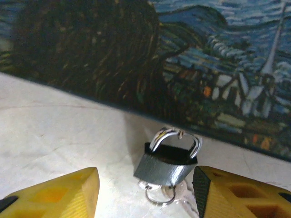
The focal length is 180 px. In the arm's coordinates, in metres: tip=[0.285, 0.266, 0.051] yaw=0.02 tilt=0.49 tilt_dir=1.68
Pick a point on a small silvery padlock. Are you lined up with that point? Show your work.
Small silvery padlock: pixel (168, 165)
Going straight down, the gripper lands at: (146, 171)
Offset right in the picture: about 0.011 m
Offset up in the picture: about 0.004 m
Picture right, in the arm's axes = (cos(yaw), sin(yaw)) = (cos(0.02), sin(0.02)) = (1.000, 0.020)
Picture up, in the arm's axes = (-sin(yaw), cos(yaw)) = (-0.020, 1.000)
Move = offset right * picture right + offset up * picture up = 0.011 * (1.000, 0.020) + 0.004 * (-0.020, 1.000) = (0.011, 0.004) m
Goal = tip + move = (0.285, 0.266) + (0.011, 0.004) = (0.296, 0.270) m
Distance to move = sqrt(0.011^2 + 0.004^2) = 0.012 m
Lined up (within 0.02 m)? 0.012 < 0.02, so yes
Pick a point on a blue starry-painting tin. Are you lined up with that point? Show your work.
Blue starry-painting tin: pixel (191, 68)
Going straight down, the gripper lands at: (146, 171)
Offset right in the picture: about 0.016 m
Offset up in the picture: about 0.046 m
Picture right, in the arm's axes = (cos(yaw), sin(yaw)) = (cos(0.02), sin(0.02)) = (1.000, 0.020)
Picture up, in the arm's axes = (-sin(yaw), cos(yaw)) = (-0.020, 1.000)
Move = offset right * picture right + offset up * picture up = 0.016 * (1.000, 0.020) + 0.046 * (-0.020, 1.000) = (0.015, 0.046) m
Goal = tip + move = (0.285, 0.266) + (0.015, 0.046) = (0.300, 0.312) m
Distance to move = sqrt(0.015^2 + 0.046^2) = 0.048 m
Lined up (within 0.02 m)? 0.048 >= 0.02, so no
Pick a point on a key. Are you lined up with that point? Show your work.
Key: pixel (159, 195)
Going straight down, the gripper lands at: (146, 171)
Offset right in the picture: about 0.007 m
Offset up in the picture: about -0.027 m
Picture right, in the arm's axes = (cos(yaw), sin(yaw)) = (cos(0.02), sin(0.02)) = (1.000, 0.020)
Picture up, in the arm's axes = (-sin(yaw), cos(yaw)) = (-0.020, 1.000)
Move = offset right * picture right + offset up * picture up = 0.007 * (1.000, 0.020) + (-0.027) * (-0.020, 1.000) = (0.008, -0.027) m
Goal = tip + move = (0.285, 0.266) + (0.008, -0.027) = (0.293, 0.239) m
Distance to move = sqrt(0.008^2 + (-0.027)^2) = 0.028 m
Lined up (within 0.02 m)? 0.028 >= 0.02, so no
